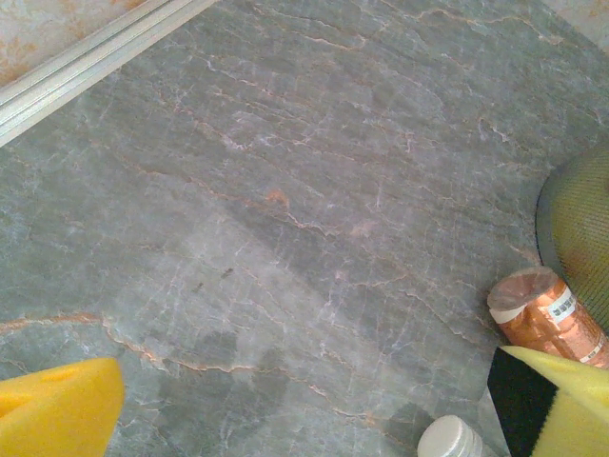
(1) What's the sideways direction that gets the gripper in line with the copper-foil-labelled bottle?
Solution: right
(2) Along the horizontal axis, is the white cap located at 449,437 to the left of the gripper?
Solution: No.
(3) Does a forward translation of 6 centimeters leave the gripper's fingertips short of the point level with the white cap located at 449,437?
Solution: Yes.
(4) Approaching the white cap located at 449,437: gripper up or down in frame?
Solution: down
(5) quick one: in the image, would the copper-foil-labelled bottle go down or up to get to the white cap located at 449,437?
Solution: down
